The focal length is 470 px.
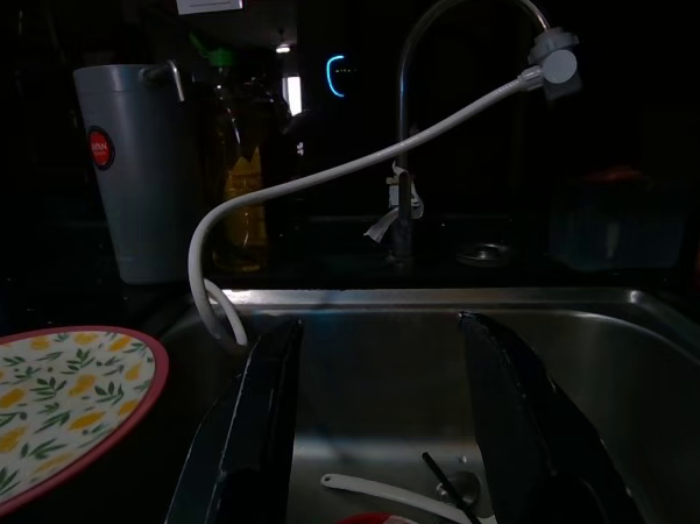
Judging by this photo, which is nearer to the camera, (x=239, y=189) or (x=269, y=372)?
(x=269, y=372)

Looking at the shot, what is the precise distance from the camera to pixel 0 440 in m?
0.257

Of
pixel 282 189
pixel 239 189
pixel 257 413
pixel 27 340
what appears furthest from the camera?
pixel 239 189

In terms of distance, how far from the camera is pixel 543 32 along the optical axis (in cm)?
44.8

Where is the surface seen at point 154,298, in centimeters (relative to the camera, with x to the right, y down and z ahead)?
(-22.2, 4.1, 53.3)

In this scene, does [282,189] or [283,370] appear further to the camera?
[282,189]

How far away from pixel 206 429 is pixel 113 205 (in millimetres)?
540

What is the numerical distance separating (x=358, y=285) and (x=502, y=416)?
496 millimetres

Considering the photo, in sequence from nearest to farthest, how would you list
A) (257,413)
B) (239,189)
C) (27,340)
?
(257,413) → (27,340) → (239,189)

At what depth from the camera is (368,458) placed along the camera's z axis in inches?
23.62

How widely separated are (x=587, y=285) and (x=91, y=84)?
1.955 feet

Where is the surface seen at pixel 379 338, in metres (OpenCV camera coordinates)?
(0.035, 0.091, 0.570)

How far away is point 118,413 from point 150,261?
0.988ft

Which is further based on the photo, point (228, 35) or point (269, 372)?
point (228, 35)

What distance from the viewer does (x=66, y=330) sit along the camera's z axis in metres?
0.374

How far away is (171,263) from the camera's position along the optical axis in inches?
22.06

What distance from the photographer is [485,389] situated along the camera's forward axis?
94mm

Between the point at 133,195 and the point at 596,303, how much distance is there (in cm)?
54.4

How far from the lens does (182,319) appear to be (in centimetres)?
53.8

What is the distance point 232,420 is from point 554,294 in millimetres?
548

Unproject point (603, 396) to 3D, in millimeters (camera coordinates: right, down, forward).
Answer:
(285, 151, 534)

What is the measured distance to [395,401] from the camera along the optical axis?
23.33 inches

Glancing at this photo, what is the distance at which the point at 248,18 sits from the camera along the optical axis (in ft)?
1.947
